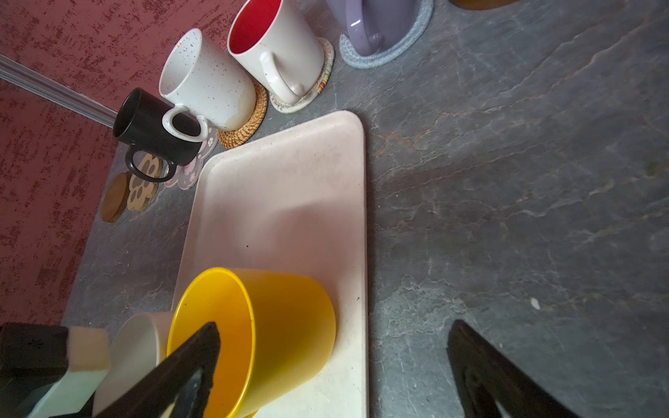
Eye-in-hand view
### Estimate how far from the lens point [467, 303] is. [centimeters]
Looks like 16.4 cm.

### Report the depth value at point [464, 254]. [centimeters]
Close to 17.2 cm.

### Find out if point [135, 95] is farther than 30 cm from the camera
Yes

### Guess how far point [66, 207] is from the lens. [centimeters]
I'd say 59.7 cm.

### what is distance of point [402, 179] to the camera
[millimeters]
It's about 212 mm away.

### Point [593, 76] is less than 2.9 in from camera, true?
No

